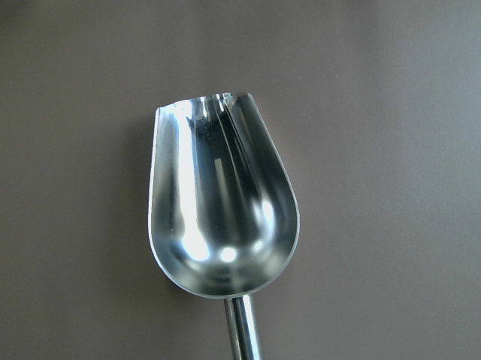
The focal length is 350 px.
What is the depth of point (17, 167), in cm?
27.2
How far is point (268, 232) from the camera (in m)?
0.236
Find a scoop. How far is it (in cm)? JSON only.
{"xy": [222, 253], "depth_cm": 23.4}
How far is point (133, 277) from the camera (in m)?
0.265
